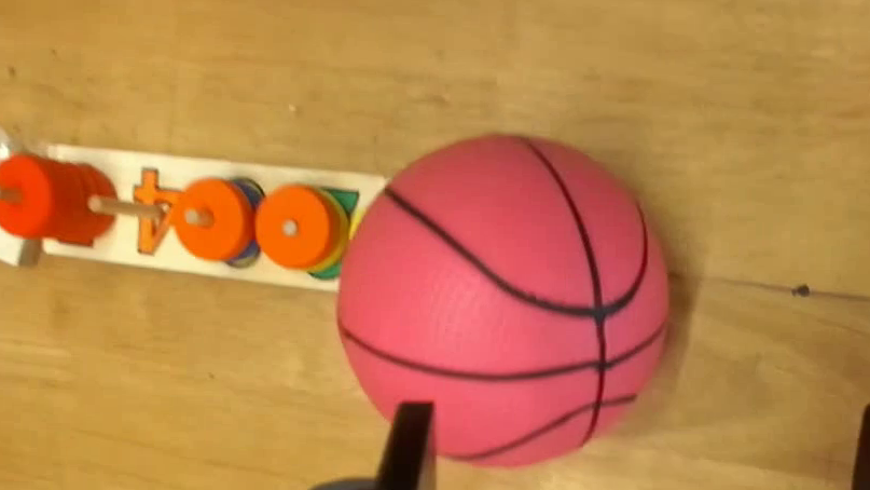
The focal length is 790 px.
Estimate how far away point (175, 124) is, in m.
0.389
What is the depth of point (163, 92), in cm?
38.9
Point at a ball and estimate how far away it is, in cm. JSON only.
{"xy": [502, 297], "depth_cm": 25.2}
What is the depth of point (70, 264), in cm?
41.0
